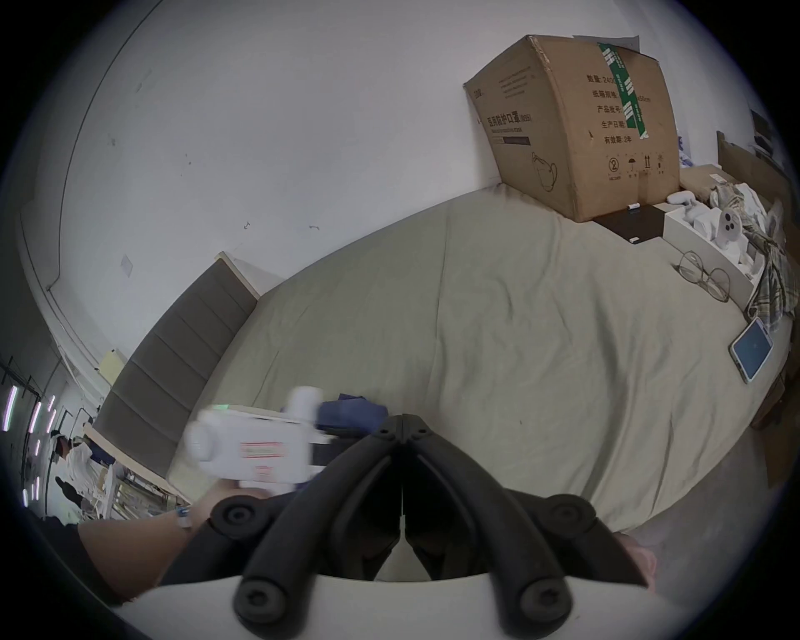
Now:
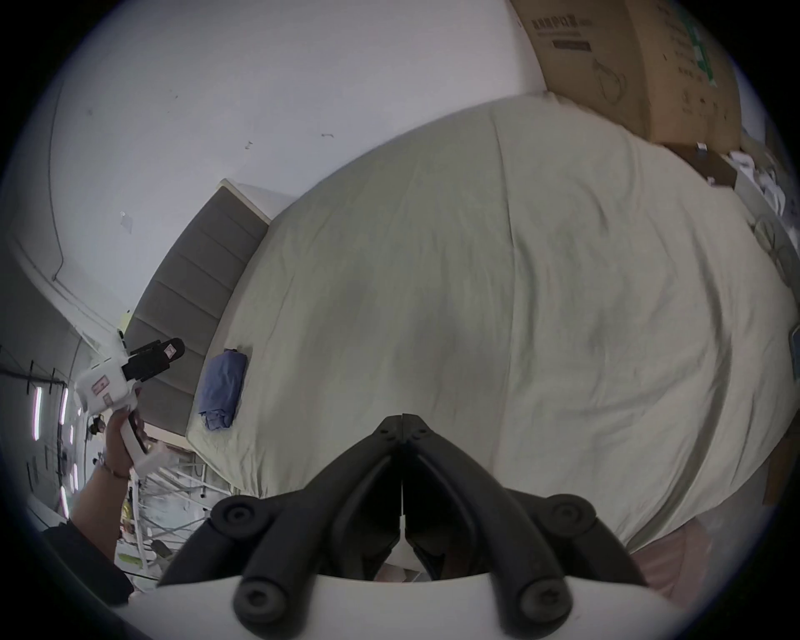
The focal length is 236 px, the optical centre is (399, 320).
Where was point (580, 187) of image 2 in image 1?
[499, 281]
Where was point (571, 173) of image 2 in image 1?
[495, 270]
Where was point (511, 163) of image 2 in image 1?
[450, 265]
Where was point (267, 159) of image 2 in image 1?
[261, 241]
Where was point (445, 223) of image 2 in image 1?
[392, 320]
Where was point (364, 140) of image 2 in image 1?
[345, 234]
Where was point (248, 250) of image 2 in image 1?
[238, 322]
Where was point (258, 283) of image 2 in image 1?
[245, 354]
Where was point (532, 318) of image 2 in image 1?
[441, 391]
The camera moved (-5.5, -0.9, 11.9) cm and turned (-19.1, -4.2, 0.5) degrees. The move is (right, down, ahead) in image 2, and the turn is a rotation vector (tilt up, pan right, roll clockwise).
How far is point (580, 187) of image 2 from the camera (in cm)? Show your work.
Match in image 1: (499, 281)
Lens distortion: too large to triangulate
Estimated depth ≈ 26.1 cm
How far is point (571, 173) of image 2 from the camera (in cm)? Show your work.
Match in image 1: (495, 270)
Lens distortion: too large to triangulate
Estimated depth ≈ 28.0 cm
